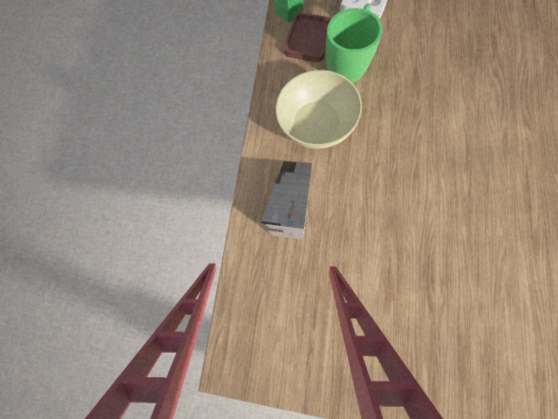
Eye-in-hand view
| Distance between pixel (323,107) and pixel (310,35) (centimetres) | 15 cm |
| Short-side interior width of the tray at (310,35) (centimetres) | 7 cm |
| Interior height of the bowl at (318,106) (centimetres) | 4 cm |
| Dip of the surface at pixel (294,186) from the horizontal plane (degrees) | 43° |
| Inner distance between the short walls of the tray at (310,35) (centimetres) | 8 cm |
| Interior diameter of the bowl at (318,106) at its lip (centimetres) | 12 cm |
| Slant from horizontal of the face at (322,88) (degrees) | 53° |
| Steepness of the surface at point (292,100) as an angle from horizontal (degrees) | 51° |
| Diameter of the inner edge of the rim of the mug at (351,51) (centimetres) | 7 cm |
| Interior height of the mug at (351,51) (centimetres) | 6 cm |
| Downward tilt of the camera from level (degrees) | 76° |
